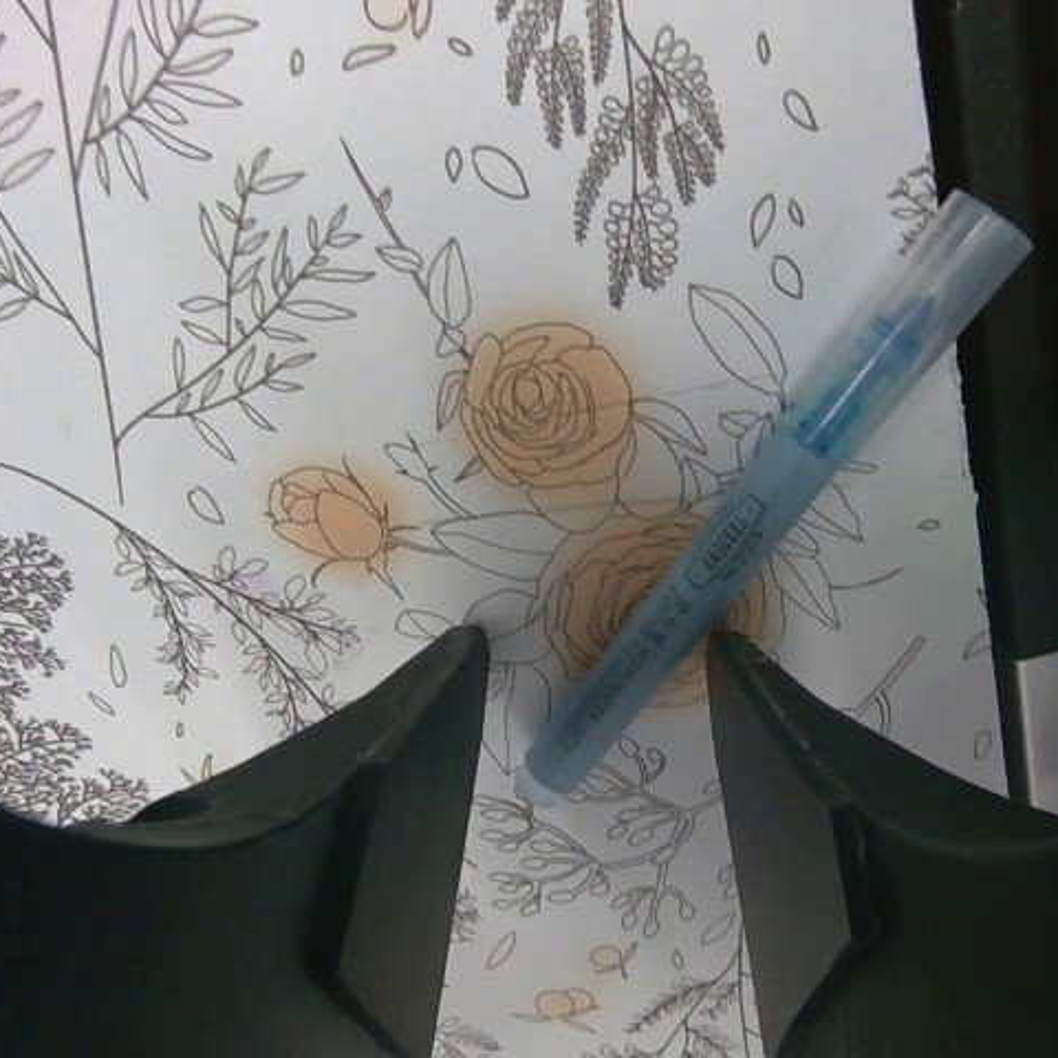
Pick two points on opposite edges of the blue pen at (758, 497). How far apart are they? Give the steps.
Real size ≈ 12.3 cm
Endpoints: (516, 785), (997, 214)
Apparent size = √((997 - 516)² + (785 - 214)²) = 747 px
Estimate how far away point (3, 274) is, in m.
0.12
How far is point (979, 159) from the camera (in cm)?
11.7
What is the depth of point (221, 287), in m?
0.12
